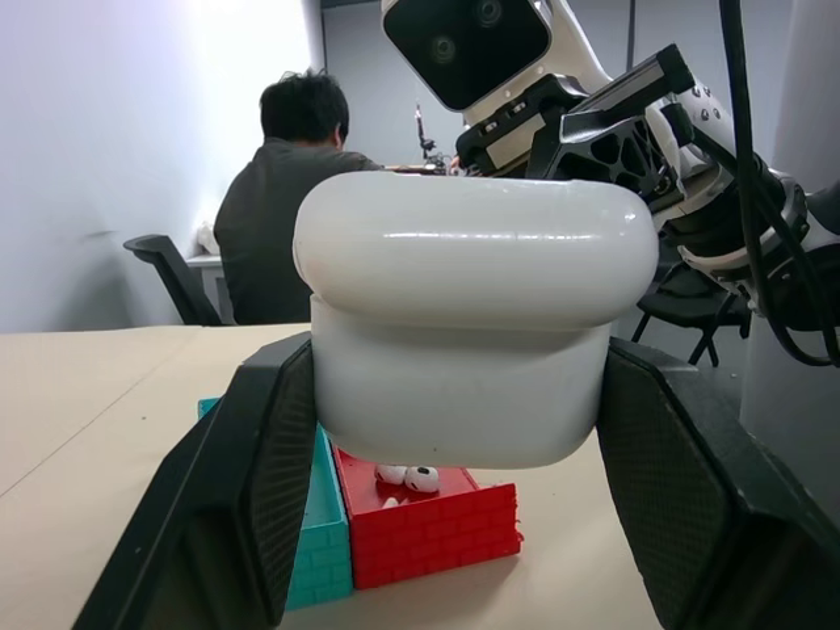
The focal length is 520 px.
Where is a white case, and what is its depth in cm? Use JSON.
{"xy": [475, 322], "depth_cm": 8.0}
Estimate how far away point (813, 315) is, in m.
0.26
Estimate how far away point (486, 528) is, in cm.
23.3
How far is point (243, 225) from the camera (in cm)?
95.8
